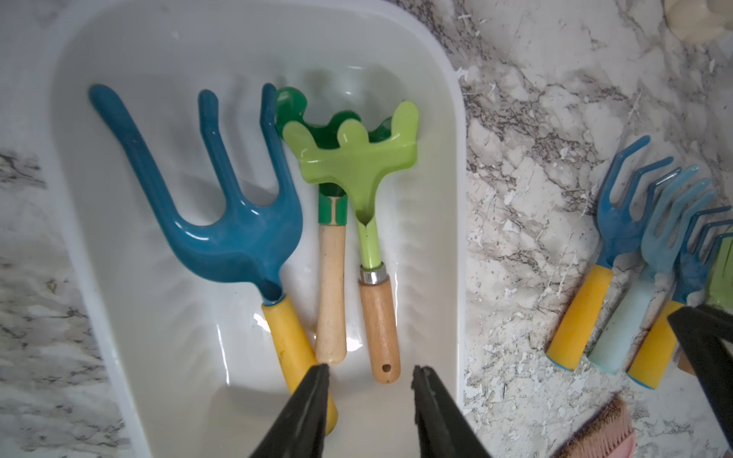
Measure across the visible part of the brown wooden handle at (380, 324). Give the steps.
True size ≈ 2.2 cm
Edge pixels: (365, 327), (395, 323)
Size in pixels = √((395 − 365)² + (327 − 323)²) = 30 px
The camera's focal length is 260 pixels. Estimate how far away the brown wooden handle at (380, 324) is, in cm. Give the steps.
Distance = focal length × true size / size in pixels = 260 × 2.2 / 30 = 19.1 cm
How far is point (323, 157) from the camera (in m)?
0.14
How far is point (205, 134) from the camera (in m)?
0.14
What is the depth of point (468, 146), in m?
0.20
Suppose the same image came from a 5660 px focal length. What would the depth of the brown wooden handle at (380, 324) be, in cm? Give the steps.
Distance = focal length × true size / size in pixels = 5660 × 2.2 / 30 = 415.1 cm
